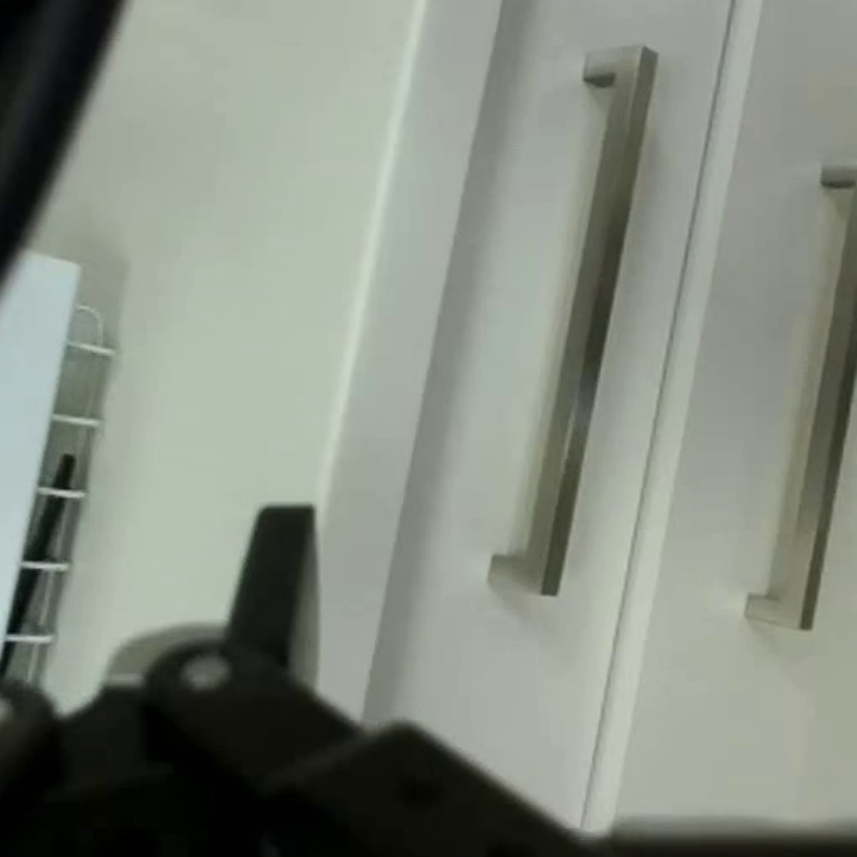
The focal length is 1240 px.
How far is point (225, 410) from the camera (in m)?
0.523
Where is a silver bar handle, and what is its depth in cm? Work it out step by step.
Location: (625, 66)
Opposite edges: (526, 586), (624, 47)
Size in pixels = √((624 - 526)² + (586 - 47)²) = 548 px
Actual size ≈ 23.9 cm
Depth = focal length × actual size / size in pixels = 1240 × 23.9 / 548 = 54.1 cm
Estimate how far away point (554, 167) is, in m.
0.540
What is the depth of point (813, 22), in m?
0.639
